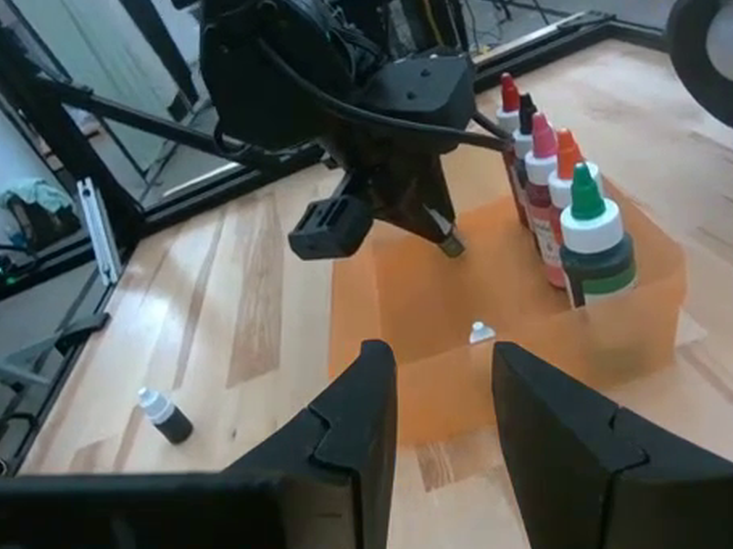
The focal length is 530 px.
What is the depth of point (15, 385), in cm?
219.3
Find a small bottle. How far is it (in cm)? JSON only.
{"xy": [173, 422], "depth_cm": 36.2}
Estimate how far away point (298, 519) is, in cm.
3.9
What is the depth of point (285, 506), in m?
0.036
